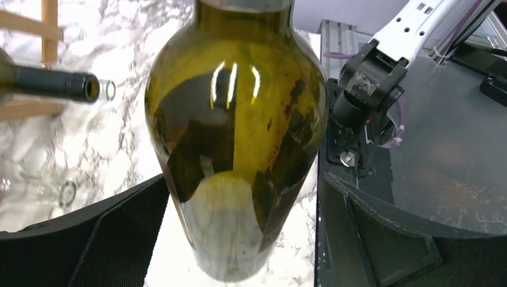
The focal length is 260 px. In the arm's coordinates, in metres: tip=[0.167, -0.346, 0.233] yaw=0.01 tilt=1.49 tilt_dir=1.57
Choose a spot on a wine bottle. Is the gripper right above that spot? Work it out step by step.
Wine bottle: pixel (237, 107)
Spot straight below the gripper: (243, 179)
Gap right in the picture ≈ -0.008 m
Gap up in the picture ≈ -0.017 m (measured in the arm's xy plane; from this camera angle, the point appears above the landing spot)
Picture right, in the arm's axes = (cos(yaw), sin(yaw)) = (cos(0.01), sin(0.01)) = (1.000, 0.010)
Picture up, in the arm's axes = (-sin(yaw), cos(yaw)) = (-0.010, 1.000)
Move = gap right * picture right + gap up * picture up = -0.008 * (1.000, 0.010) + (-0.017) * (-0.010, 1.000) = (-0.008, -0.017) m
Goal = tip + move = (0.167, -0.346) + (-0.008, -0.017) = (0.159, -0.363) m
Distance to move = sqrt((-0.008)^2 + (-0.017)^2) = 0.019 m
Lined up (within 0.02 m)? 0.019 < 0.02, so yes
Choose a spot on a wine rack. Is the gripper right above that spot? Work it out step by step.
Wine rack: pixel (18, 109)
Spot straight below the gripper: (243, 179)
Gap right in the picture ≈ -0.273 m
Gap up in the picture ≈ 0.153 m
Picture right, in the arm's axes = (cos(yaw), sin(yaw)) = (cos(0.01), sin(0.01)) = (1.000, 0.010)
Picture up, in the arm's axes = (-sin(yaw), cos(yaw)) = (-0.010, 1.000)
Move = gap right * picture right + gap up * picture up = -0.273 * (1.000, 0.010) + 0.153 * (-0.010, 1.000) = (-0.275, 0.150) m
Goal = tip + move = (0.167, -0.346) + (-0.275, 0.150) = (-0.108, -0.196) m
Distance to move = sqrt((-0.275)^2 + 0.150^2) = 0.313 m
Lined up (within 0.02 m)? 0.313 >= 0.02, so no
